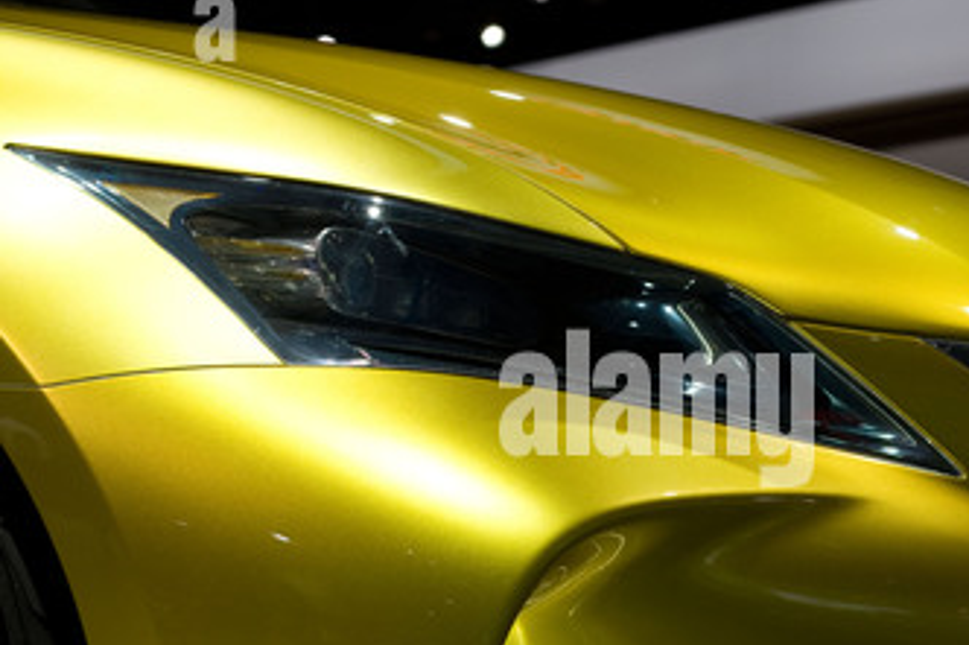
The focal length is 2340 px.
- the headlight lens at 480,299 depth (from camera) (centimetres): 161.8
